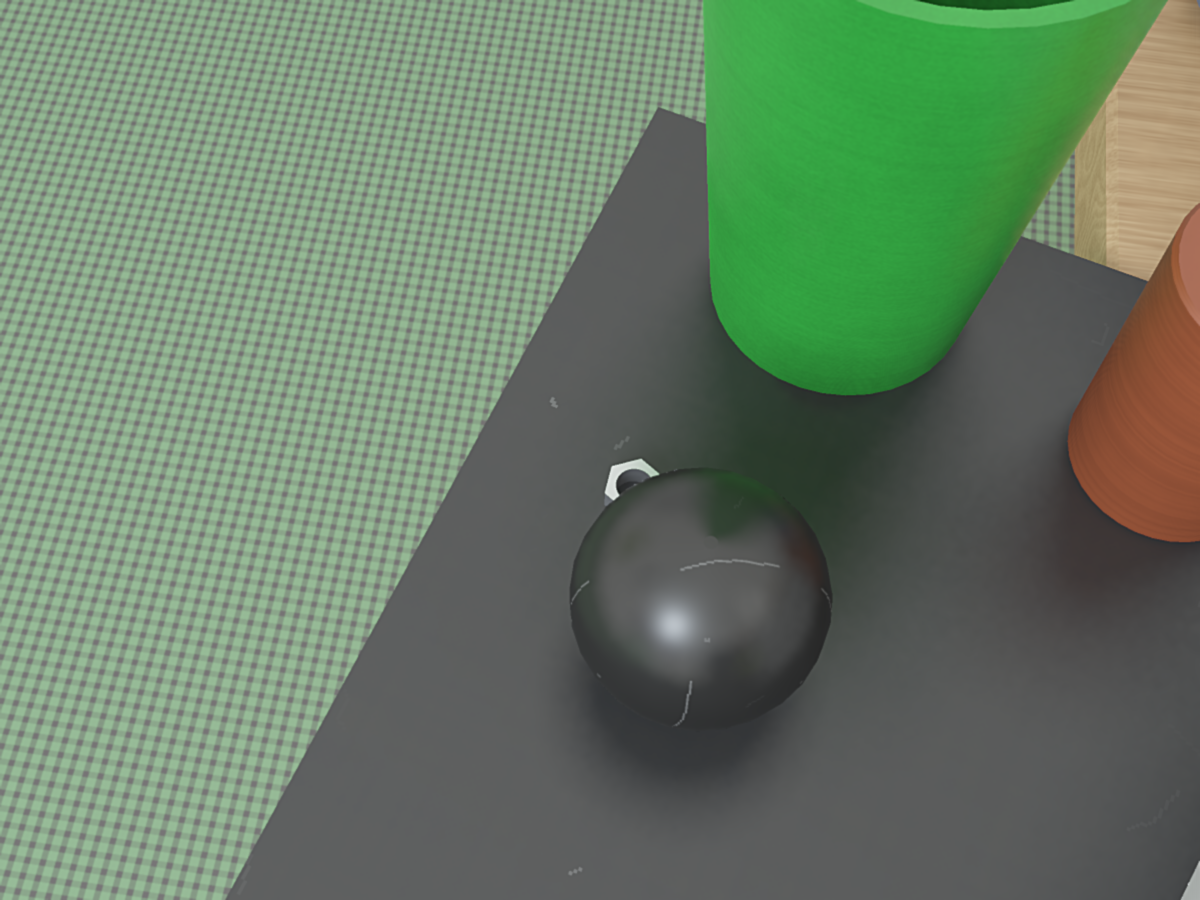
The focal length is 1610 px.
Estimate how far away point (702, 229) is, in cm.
32.5
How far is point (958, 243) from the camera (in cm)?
25.7
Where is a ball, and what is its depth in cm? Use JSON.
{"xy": [700, 599], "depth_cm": 24.3}
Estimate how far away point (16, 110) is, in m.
1.102
